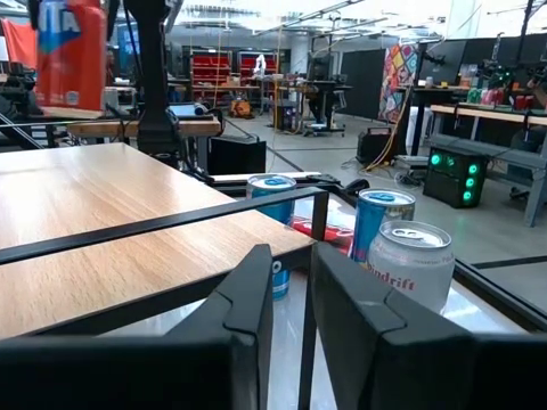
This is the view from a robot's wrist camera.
Let me check the distance from the spot at pixel x=545, y=51 to the spot at pixel x=507, y=229. (Unit: m) Reply in plain English.
Roughly 1.39 m in a straight line.

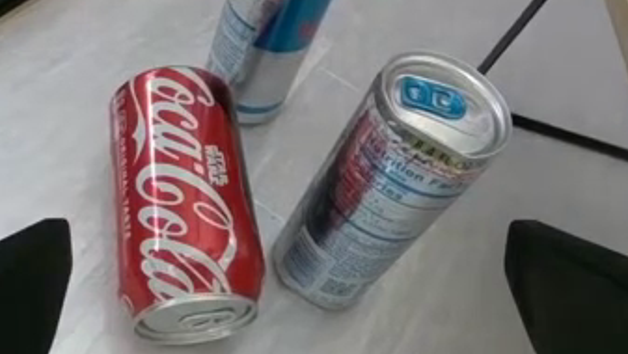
Let me check the distance from the spot at pixel x=463, y=114 to the spot at pixel x=32, y=81. (Unit: m) Reply in plain English.
Roughly 0.24 m in a straight line.

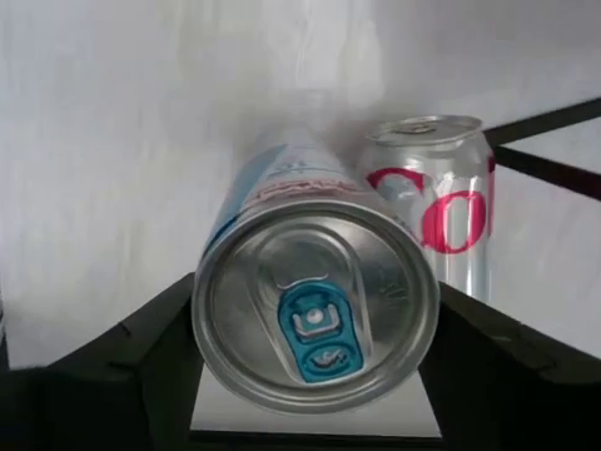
Let me check the distance from the spot at pixel x=237, y=125 to the spot at pixel x=312, y=192. (Unit: m) Reply in plain English.
Roughly 0.15 m in a straight line.

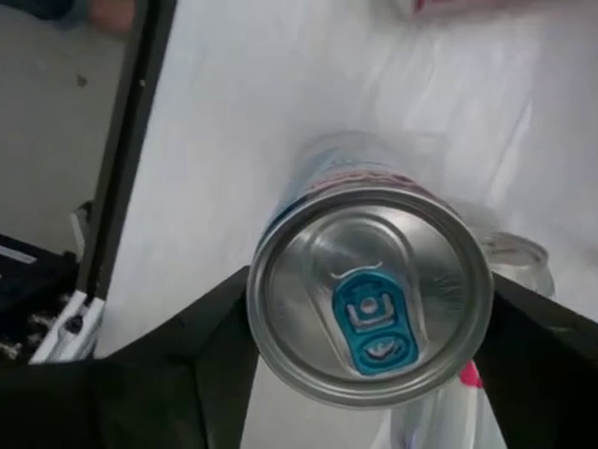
Let me check the distance from the spot at pixel x=100, y=176 to the spot at pixel x=474, y=329. (Unit: m) Reply in plain English.
Roughly 0.21 m in a straight line.

